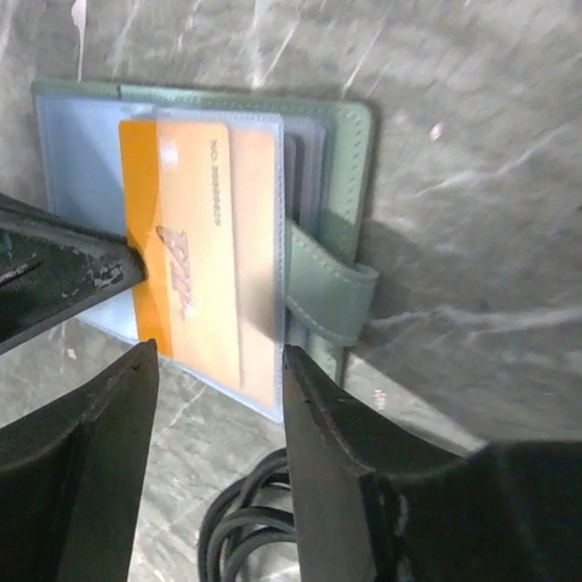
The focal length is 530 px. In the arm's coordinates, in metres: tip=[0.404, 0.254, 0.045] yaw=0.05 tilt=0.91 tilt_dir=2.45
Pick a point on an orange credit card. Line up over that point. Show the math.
Orange credit card: at (176, 152)
Spot straight below the gripper: (264, 334)
Offset right in the image ≈ -0.032 m
Offset up in the image ≈ 0.054 m
Image right, in the arm's axes = (cos(yaw), sin(yaw)) = (cos(0.05), sin(0.05)) = (0.999, 0.050)
Image up, in the arm's axes = (-sin(yaw), cos(yaw)) = (-0.050, 0.999)
Move = offset right × image right + offset up × image up = -0.032 × (0.999, 0.050) + 0.054 × (-0.050, 0.999) = (-0.035, 0.052) m
New position = tip + move = (0.404, 0.254) + (-0.035, 0.052) = (0.369, 0.306) m
Length of the move = √((-0.035)² + 0.052²) = 0.063 m
Lined up before the move (within 0.02 m)? 0.063 ≥ 0.02, so no
